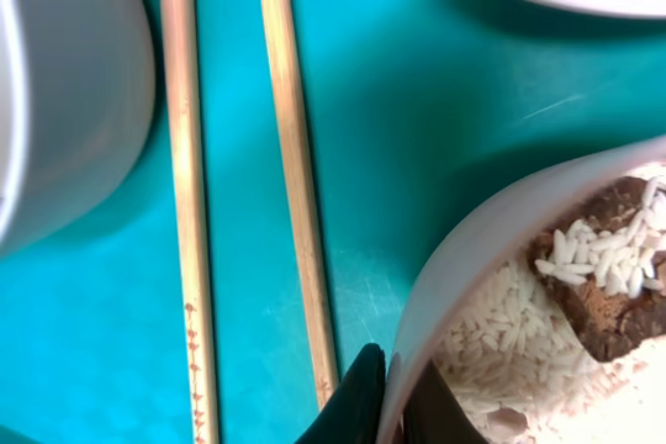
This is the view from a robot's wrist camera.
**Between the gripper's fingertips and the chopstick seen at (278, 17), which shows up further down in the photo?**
The gripper's fingertips are further down in the photo.

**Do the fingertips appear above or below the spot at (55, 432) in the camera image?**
The fingertips appear above the spot at (55, 432) in the camera image.

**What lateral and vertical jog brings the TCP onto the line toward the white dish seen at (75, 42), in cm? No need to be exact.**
Slide 6 cm left and 7 cm up.

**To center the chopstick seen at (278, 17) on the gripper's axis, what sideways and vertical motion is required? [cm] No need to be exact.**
Move 3 cm left and 8 cm up.

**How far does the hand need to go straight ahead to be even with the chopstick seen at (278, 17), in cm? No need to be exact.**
Around 4 cm forward.

